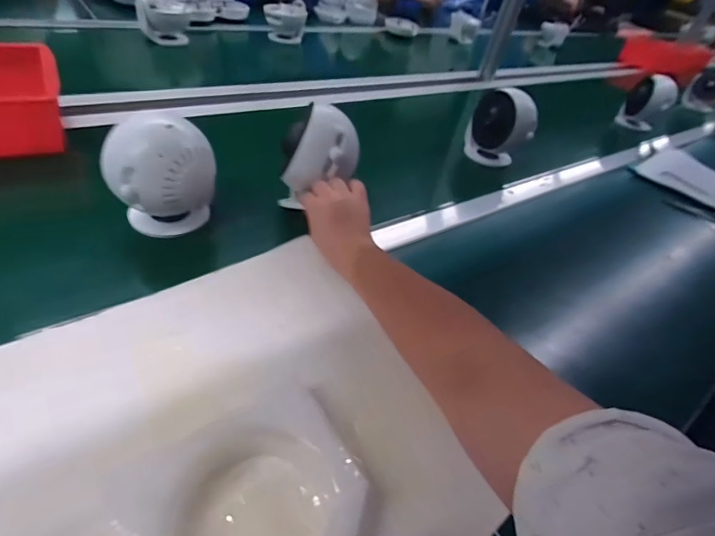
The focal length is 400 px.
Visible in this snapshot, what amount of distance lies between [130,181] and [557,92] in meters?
1.373

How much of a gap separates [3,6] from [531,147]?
168.3 cm

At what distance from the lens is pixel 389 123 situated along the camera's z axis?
3.652 feet

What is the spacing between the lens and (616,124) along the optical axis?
1.133m

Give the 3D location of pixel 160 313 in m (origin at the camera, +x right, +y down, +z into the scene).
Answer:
(-0.197, 0.045, 0.397)

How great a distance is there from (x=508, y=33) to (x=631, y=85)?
0.350 m

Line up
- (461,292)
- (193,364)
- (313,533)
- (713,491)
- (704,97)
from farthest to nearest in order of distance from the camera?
(704,97), (461,292), (193,364), (313,533), (713,491)

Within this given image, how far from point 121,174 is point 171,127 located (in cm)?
7.2

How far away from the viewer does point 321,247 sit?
18.50 inches

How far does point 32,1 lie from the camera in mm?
1068

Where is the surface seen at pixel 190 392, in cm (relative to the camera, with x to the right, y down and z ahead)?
(-14.9, 11.1, 35.7)

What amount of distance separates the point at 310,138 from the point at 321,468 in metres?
0.351

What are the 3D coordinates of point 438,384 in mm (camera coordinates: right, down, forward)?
(68, 99, 341)

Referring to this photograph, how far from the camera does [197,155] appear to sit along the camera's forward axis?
17.43 inches

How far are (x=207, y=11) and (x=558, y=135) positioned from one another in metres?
1.164

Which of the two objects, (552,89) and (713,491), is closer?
(713,491)

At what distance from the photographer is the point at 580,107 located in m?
1.253

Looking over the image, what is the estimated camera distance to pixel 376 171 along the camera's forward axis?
124.3cm

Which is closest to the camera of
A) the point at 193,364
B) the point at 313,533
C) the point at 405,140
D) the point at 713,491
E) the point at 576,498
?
the point at 713,491

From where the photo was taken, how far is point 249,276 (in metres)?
0.446

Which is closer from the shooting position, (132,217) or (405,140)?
(132,217)

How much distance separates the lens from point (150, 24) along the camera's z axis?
89.7cm

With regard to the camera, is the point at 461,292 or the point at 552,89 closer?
the point at 461,292
